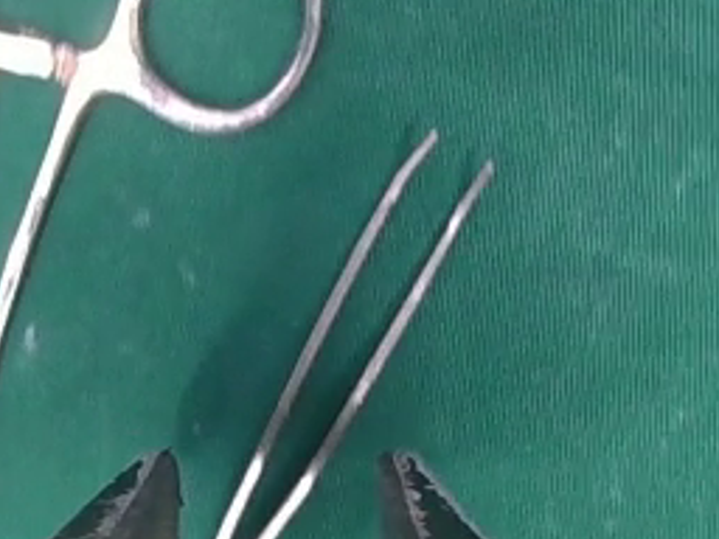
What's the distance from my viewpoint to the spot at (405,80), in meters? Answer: 0.135 meters.
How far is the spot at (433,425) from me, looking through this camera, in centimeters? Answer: 15.3 centimeters.
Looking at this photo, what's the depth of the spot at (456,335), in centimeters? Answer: 14.8 centimeters.
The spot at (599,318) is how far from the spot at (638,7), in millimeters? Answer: 41 millimeters.
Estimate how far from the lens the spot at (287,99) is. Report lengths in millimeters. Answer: 136 millimeters.
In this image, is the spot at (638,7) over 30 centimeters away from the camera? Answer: No.
